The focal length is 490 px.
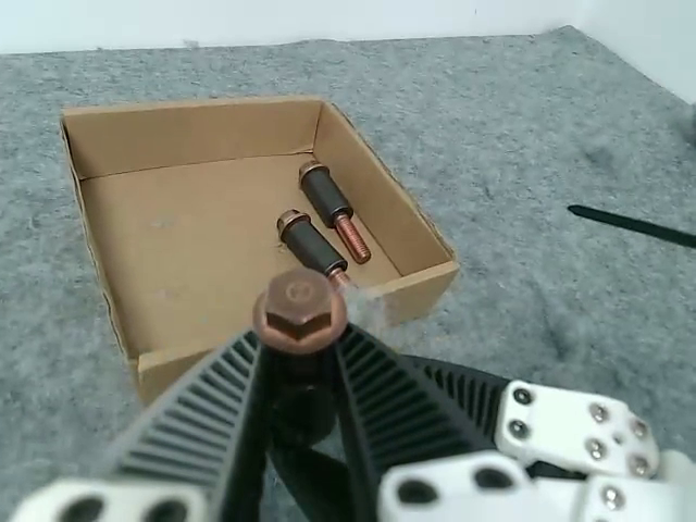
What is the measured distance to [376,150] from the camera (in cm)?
36.1

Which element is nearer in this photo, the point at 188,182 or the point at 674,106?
the point at 188,182

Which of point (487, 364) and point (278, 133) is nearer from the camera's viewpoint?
point (487, 364)

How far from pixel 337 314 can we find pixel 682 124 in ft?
1.857

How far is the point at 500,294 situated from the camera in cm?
28.6

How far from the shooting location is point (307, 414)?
0.406 ft

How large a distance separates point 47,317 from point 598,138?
0.456 meters

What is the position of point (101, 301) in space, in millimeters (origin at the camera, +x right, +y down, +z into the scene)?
(-113, 17, 227)

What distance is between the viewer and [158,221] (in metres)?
0.263

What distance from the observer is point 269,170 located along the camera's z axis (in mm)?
315

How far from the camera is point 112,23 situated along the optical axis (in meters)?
0.365

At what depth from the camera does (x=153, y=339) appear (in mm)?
217

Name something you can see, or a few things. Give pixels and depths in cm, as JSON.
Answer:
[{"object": "copper bolt", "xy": [299, 307], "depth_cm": 10.4}]

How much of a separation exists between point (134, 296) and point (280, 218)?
0.274 feet

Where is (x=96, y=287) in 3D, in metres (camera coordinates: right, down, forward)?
(-0.118, 0.011, 0.232)

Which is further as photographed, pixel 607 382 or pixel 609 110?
pixel 609 110

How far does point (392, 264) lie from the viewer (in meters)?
0.284

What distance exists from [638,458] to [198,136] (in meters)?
0.260
